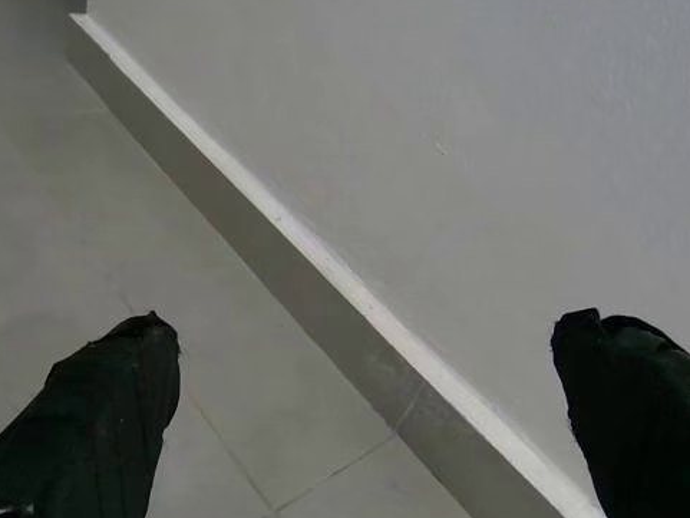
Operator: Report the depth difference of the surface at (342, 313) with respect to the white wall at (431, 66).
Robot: Taking the white wall at (431, 66) as the reference, the surface at (342, 313) is farther away by 17.5 centimetres.
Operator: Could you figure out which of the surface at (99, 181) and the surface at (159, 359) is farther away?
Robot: When the surface at (99, 181) and the surface at (159, 359) are compared by camera distance, the farther is the surface at (99, 181).
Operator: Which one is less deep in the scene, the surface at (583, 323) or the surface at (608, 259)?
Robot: The nearer to the camera, of the surface at (583, 323) and the surface at (608, 259), is the surface at (583, 323).
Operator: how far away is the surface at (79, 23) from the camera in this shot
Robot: In camera coordinates, the surface at (79, 23) has a depth of 97.1 centimetres.
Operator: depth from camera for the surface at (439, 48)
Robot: From the look of it, the surface at (439, 48) is 48.9 centimetres from the camera.
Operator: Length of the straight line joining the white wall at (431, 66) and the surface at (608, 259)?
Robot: As the crow flies, the white wall at (431, 66) to the surface at (608, 259) is 21.2 centimetres.
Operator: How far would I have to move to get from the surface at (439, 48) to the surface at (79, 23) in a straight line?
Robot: A straight line from the surface at (439, 48) to the surface at (79, 23) would be 74.9 centimetres long.
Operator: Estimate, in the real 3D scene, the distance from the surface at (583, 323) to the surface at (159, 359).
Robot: A string stretched from the surface at (583, 323) to the surface at (159, 359) would measure 6.7 centimetres.
